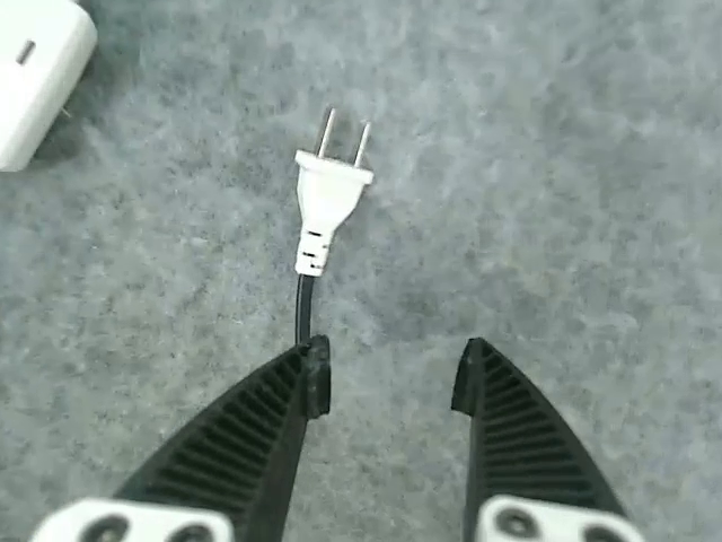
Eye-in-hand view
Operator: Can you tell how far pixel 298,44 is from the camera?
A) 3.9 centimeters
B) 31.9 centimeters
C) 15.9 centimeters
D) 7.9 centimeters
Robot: C
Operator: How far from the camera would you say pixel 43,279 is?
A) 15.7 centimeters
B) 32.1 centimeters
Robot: A
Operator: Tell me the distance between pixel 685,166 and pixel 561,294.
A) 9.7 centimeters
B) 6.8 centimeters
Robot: B
